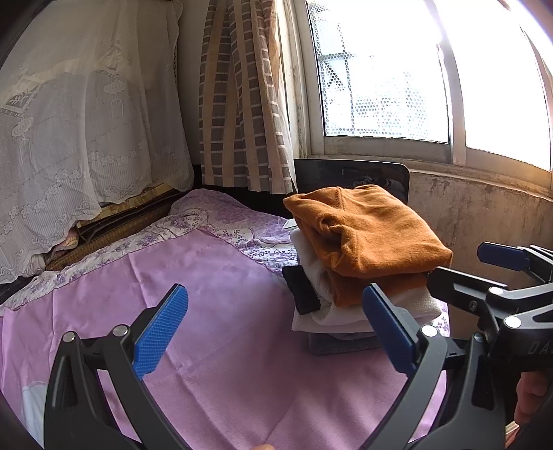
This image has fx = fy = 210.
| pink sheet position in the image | x=194, y=312 |
